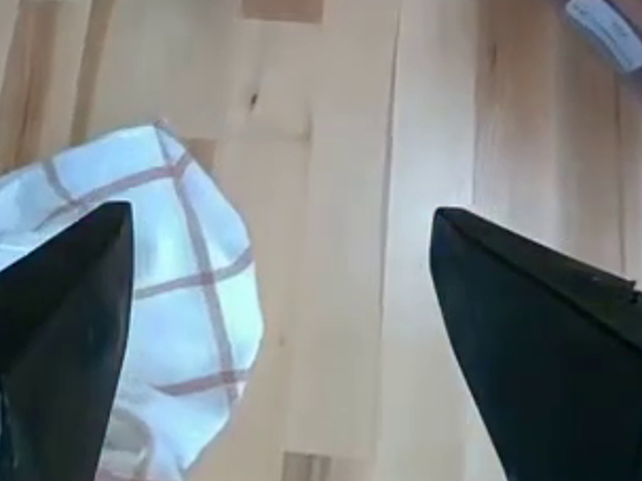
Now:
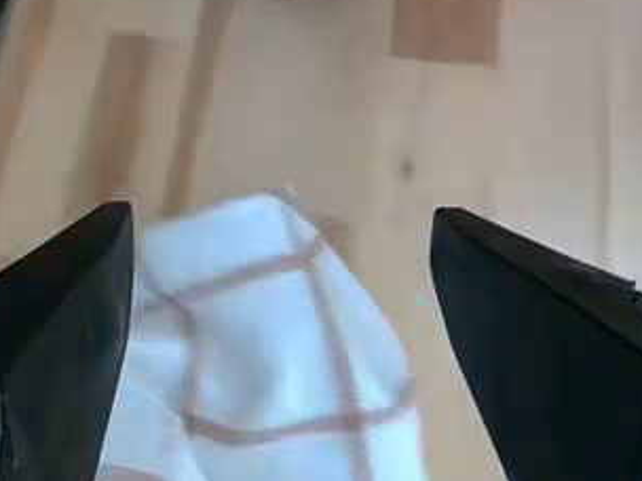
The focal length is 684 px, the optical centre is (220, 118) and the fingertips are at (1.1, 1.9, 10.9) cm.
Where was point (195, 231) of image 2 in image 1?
[94, 153]
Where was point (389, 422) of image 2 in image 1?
[235, 276]
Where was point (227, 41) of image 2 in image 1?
[117, 3]
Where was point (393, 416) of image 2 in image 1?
[238, 272]
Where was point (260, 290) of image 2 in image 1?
[139, 190]
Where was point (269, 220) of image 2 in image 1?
[148, 143]
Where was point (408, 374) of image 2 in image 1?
[248, 243]
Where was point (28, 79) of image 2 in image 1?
out of view
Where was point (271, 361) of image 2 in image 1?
[148, 240]
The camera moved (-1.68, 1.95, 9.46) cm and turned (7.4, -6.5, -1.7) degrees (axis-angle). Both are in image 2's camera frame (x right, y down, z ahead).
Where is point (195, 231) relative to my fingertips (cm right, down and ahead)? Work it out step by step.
In image 1: (94, 153)
Lens distortion: small
Without the rotation = (94, 153) rotated by (-7.4, 6.5, 1.7) degrees = (169, 239)
Shift in x = 169 - 195 = -26 px
Pixels from centre = 169 - 220 = -51 px
Depth = (focal length × move right - pixels from centre × move ahead) / shift = (684 × (-1.68) - (-51) × 9.46) / (-26) = (-1149.12 - (-482.46)) / (-26) = -666.66 / (-26) = 25.6 cm
Right of the camera = (x - centre x) × depth / focal length = (195 - 220) × 25.6 / 684 = -0.9 cm
Down from the camera = (y - centre y) × depth / focal length = (231 - 118) × 25.6 / 684 = 4.2 cm
From the fingertips = (right, down, depth) - fingertips = (-0.9, 4.2, 25.6) - (1.1, 1.9, 10.9) = (-2.0, 2.3, 14.7) cm
Between the fingers? no
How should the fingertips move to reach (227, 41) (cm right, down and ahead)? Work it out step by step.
In image 1: (117, 3)
Lens distortion: small
Without the rotation = (117, 3) rotated by (-7.4, 6.5, 1.7) degrees = (198, 91)
Shift in y = 91 - 41 = 50 px
Pixels from centre = 91 - 118 = -27 px
Depth = (focal length × move down - pixels from centre × move ahead) / shift = (684 × 1.95 - (-27) × 9.46) / 50 = (1333.8 - (-255.42)) / 50 = 1589.22 / 50 = 31.8 cm
Right of the camera = (x - centre x) × depth / focal length = (227 - 220) × 31.8 / 684 = 0.3 cm
Down from the camera = (y - centre y) × depth / focal length = (41 - 118) × 31.8 / 684 = -3.6 cm
From the fingertips = (right, down, depth) - fingertips = (0.3, -3.6, 31.8) - (1.1, 1.9, 10.9) = (-0.8, -5.5, 20.9) cm
Between the fingers? no
